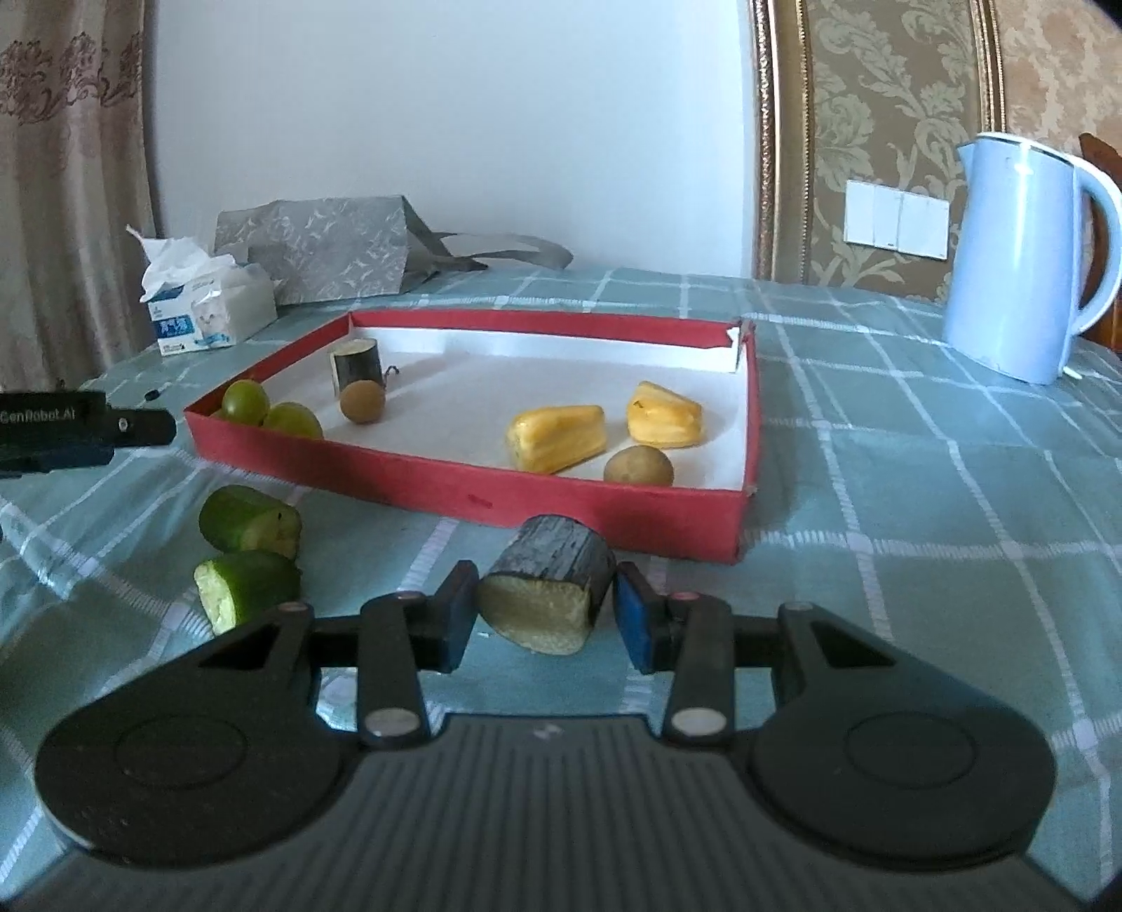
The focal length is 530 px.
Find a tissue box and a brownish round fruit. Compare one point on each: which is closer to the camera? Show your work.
Tissue box: pixel (219, 309), depth ≈ 46.5 cm
Brownish round fruit: pixel (364, 397), depth ≈ 29.6 cm
Compare the depths: 29.6 < 46.5
Answer: brownish round fruit
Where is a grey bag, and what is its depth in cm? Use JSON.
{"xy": [364, 245], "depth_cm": 55.1}
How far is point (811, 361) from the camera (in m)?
0.368
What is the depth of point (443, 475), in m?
0.212
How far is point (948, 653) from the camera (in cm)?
13.8
